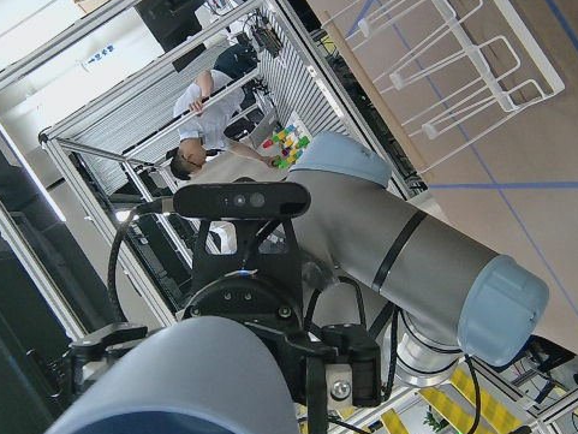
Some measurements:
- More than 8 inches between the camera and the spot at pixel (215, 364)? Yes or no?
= no
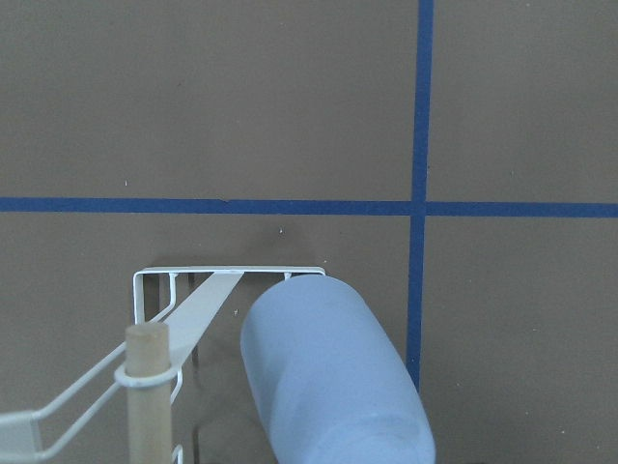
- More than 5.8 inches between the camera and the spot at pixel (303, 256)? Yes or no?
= yes
